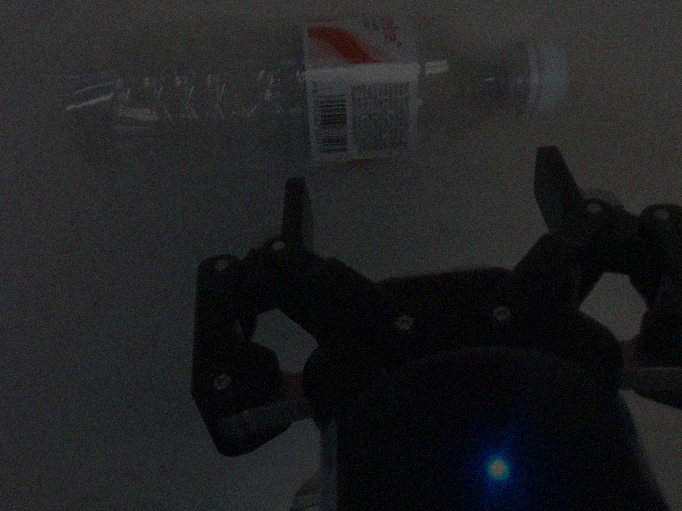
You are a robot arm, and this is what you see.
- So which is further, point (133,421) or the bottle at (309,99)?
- Point (133,421)
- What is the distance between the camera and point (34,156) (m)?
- 0.356 m
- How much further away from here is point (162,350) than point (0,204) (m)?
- 0.077 m
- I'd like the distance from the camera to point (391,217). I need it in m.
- 0.393 m
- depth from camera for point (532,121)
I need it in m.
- 0.361 m
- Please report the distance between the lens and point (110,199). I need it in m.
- 0.376 m
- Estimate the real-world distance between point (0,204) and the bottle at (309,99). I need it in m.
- 0.207 m
